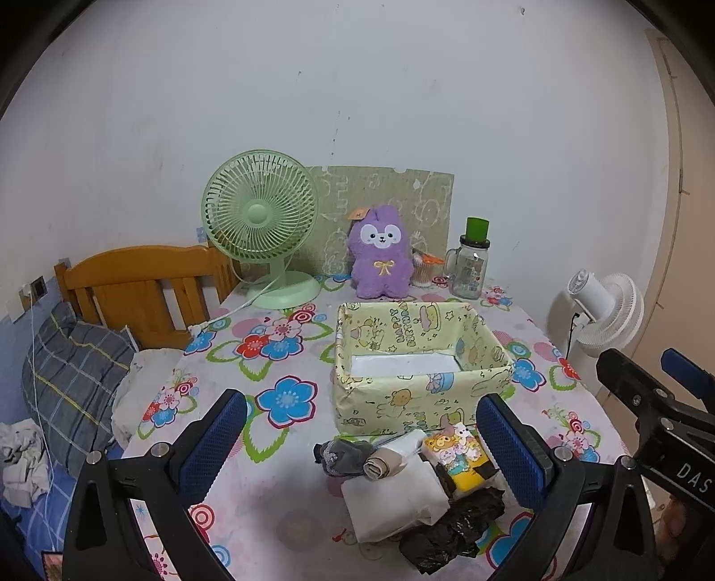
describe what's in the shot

A gripper reaches over a flower-print table holding a fabric bin, a small pile of folded items, a purple plush, a green fan and a clear jar, with a bed off to the left.

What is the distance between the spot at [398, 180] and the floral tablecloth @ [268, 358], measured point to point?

19.6 inches

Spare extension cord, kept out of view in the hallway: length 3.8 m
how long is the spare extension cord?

3.8 m

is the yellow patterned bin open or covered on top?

It's open on top.

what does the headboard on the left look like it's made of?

It looks like it's made of wood.

